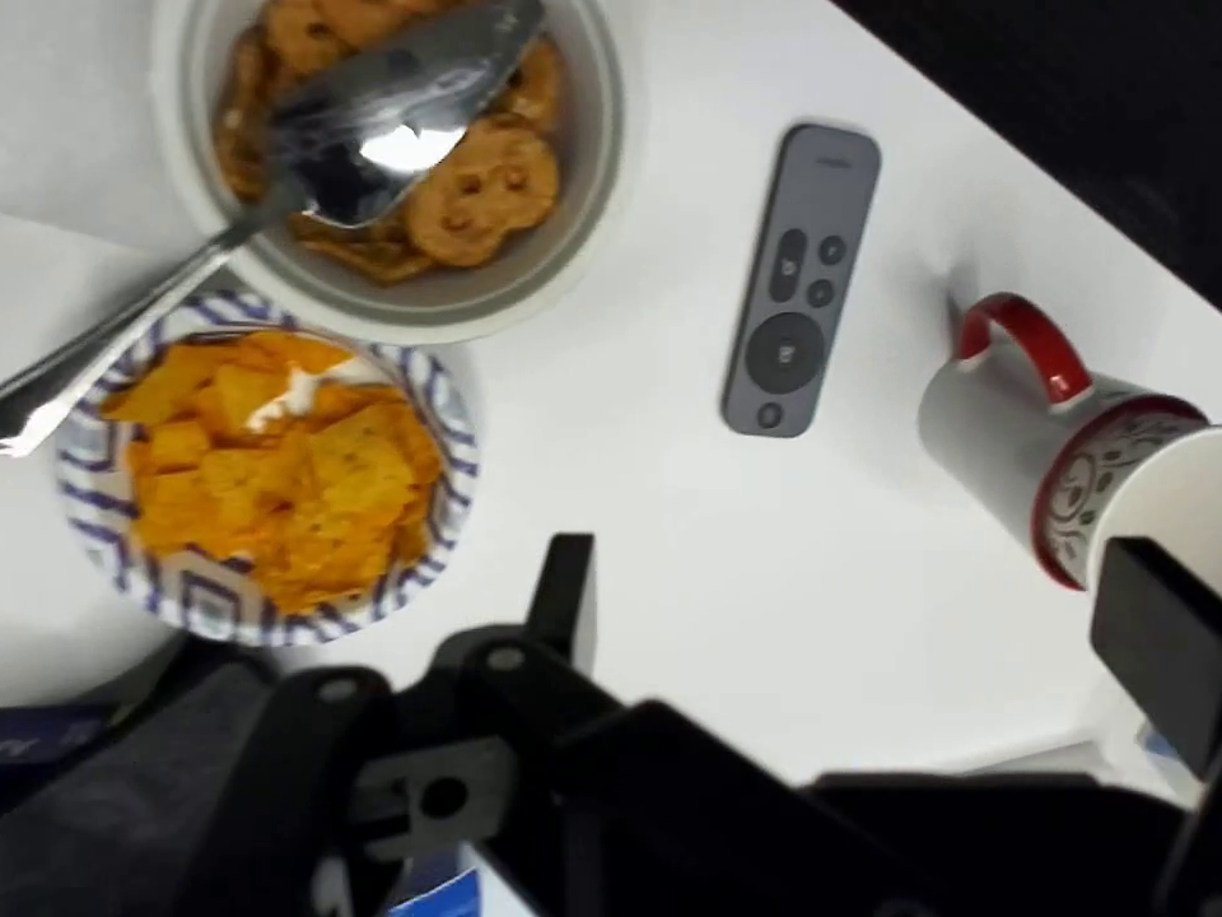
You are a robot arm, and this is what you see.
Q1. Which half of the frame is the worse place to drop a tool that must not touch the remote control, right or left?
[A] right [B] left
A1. [A] right

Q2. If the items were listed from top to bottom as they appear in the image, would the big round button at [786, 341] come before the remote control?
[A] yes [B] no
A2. [B] no

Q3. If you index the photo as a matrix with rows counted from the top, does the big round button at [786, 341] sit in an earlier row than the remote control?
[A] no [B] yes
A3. [A] no

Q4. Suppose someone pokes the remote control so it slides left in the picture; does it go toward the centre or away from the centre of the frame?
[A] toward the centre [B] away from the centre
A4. [A] toward the centre

